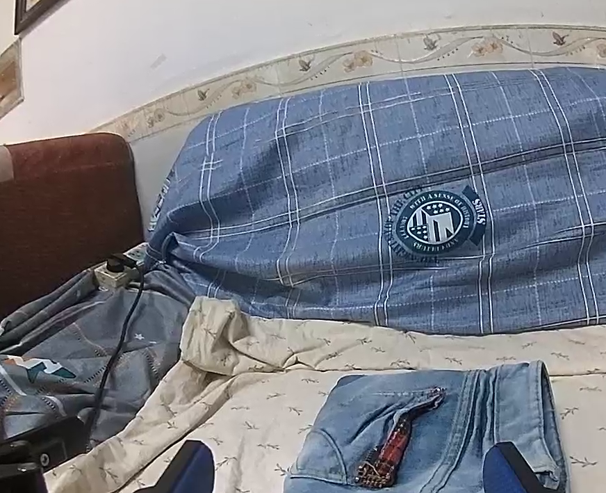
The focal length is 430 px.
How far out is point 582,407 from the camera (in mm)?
346

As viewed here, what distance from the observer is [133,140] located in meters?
1.208

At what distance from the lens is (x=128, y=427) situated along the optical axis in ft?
1.515

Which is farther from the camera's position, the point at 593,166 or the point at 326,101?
the point at 326,101

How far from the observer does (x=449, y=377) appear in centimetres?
35.1

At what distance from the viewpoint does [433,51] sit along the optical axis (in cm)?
86.3

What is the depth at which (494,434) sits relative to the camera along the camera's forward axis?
0.284m

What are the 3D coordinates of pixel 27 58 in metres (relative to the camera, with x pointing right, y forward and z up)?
(-1.110, 1.343, 0.810)

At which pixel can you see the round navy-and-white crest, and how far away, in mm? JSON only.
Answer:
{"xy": [438, 224], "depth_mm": 616}

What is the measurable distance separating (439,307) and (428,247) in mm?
89

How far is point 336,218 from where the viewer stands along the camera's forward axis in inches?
27.57

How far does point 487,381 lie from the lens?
0.332 meters

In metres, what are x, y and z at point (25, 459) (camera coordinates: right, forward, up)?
(-0.109, 0.122, -0.073)

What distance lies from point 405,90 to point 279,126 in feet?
0.763

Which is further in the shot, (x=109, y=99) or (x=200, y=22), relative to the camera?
(x=109, y=99)

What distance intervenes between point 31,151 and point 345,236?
787 millimetres

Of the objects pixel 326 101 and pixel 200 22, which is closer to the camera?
pixel 326 101

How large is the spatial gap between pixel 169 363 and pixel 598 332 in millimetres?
597
